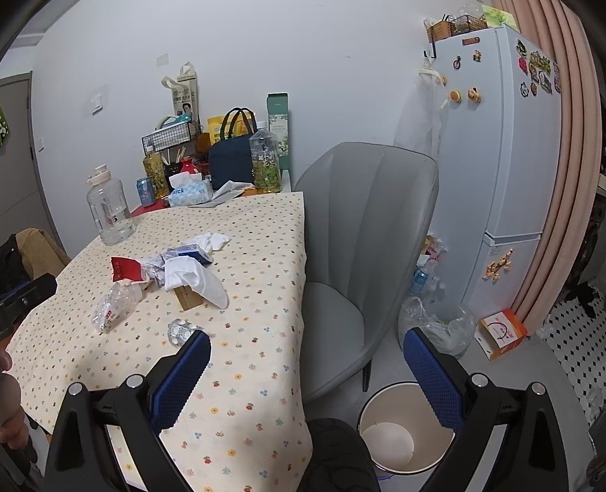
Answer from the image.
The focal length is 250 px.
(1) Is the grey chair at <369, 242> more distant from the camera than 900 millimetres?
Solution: No.
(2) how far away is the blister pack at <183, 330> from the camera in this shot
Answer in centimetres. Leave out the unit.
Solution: 25
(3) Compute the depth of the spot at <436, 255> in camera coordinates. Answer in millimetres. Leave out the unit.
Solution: 1092
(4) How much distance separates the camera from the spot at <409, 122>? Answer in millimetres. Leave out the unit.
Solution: 1005
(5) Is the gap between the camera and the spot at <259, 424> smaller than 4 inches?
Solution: No.
